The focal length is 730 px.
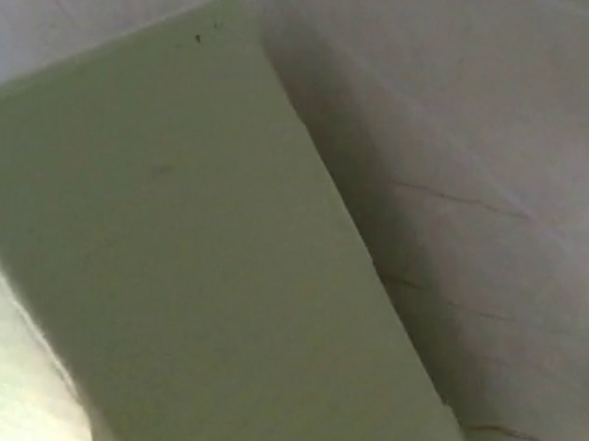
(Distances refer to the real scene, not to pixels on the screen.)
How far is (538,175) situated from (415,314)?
3.4 centimetres

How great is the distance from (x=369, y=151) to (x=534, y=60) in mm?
28

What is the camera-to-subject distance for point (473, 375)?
109 mm

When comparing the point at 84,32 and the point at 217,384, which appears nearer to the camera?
the point at 217,384

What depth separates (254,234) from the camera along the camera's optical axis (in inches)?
3.41

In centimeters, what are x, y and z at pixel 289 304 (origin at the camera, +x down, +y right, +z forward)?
(1.0, 0.0, 8.9)

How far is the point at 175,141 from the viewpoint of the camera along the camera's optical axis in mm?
82

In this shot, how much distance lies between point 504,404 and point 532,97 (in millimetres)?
50

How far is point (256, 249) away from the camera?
0.284 feet

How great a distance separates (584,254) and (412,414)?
3.1cm

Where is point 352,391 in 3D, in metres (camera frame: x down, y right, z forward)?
(0.022, 0.008, 0.093)

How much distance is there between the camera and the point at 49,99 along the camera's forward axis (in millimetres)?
75

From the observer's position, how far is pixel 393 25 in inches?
3.48

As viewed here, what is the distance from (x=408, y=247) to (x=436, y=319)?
1.3cm

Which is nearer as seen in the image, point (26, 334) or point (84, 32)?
point (26, 334)

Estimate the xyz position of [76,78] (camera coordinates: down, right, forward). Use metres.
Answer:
(-0.015, -0.023, 0.077)

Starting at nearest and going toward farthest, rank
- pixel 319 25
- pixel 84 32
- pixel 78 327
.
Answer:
pixel 78 327 < pixel 319 25 < pixel 84 32

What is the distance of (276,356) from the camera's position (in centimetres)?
8.7

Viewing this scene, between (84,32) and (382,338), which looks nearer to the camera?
(382,338)

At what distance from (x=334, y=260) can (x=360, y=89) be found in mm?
23

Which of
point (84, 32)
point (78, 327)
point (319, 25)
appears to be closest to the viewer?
point (78, 327)

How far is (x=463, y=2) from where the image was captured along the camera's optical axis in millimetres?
81

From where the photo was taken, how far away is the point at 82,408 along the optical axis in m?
0.077
